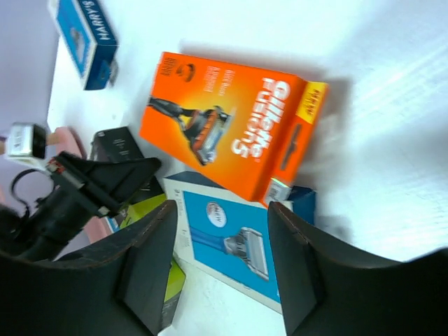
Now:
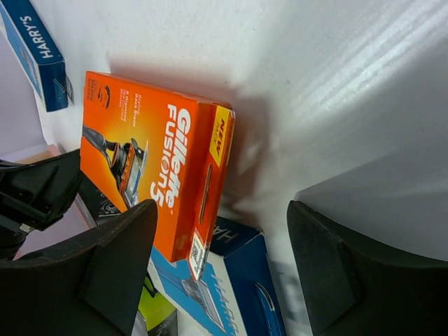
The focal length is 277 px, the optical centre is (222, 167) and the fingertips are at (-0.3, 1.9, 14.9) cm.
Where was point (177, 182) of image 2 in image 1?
[267, 137]
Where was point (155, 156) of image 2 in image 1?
[241, 118]
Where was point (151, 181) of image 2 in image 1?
[234, 139]
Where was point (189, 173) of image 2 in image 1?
[282, 129]
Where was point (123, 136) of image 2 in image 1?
[204, 104]
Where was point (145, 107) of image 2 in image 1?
[236, 80]
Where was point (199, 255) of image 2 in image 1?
[280, 193]
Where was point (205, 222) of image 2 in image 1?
[290, 167]
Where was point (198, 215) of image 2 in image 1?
[279, 164]
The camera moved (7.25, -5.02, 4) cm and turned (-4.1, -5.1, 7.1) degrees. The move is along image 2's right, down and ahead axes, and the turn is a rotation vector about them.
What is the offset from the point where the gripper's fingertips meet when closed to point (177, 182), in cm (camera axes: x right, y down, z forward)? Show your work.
Same point in image 1: (267, 137)
Lens distortion: small
With the camera's turn undone = (267, 137) rotated by (4.1, 5.1, -7.1) degrees = (288, 109)
Shift in x = 288 - 177 = 111 px
Pixels from centre = 288 - 222 = 66 px
Depth = (focal length * move right - pixels from centre * move ahead) / shift = (277 * 7.25 - 66 * 4) / 111 = (2008.25 - 264) / 111 = 1744.25 / 111 = 15.7 cm
Right of the camera = (x - centre x) * depth / focal length = (177 - 222) * 15.7 / 277 = -2.6 cm
Down from the camera = (y - centre y) * depth / focal length = (182 - 167) * 15.7 / 277 = 0.9 cm
Offset = (right, down, depth) - fingertips = (-2.6, 0.9, 15.7) - (-0.3, 1.9, 14.9) = (-2.3, -1.0, 0.8) cm
Would closing now pinch that exact spot? maybe
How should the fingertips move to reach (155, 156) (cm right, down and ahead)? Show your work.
Same point in image 1: (241, 118)
Lens distortion: small
With the camera's turn undone = (241, 118) rotated by (4.1, 5.1, -7.1) degrees = (259, 93)
Shift in x = 259 - 155 = 104 px
Pixels from centre = 259 - 222 = 37 px
Depth = (focal length * move right - pixels from centre * move ahead) / shift = (277 * 7.25 - 37 * 4) / 104 = (2008.25 - 148) / 104 = 1860.25 / 104 = 17.9 cm
Right of the camera = (x - centre x) * depth / focal length = (155 - 222) * 17.9 / 277 = -4.3 cm
Down from the camera = (y - centre y) * depth / focal length = (156 - 167) * 17.9 / 277 = -0.7 cm
Offset = (right, down, depth) - fingertips = (-4.3, -0.7, 17.9) - (-0.3, 1.9, 14.9) = (-4.0, -2.6, 3.0) cm
Would closing now pinch that exact spot? no
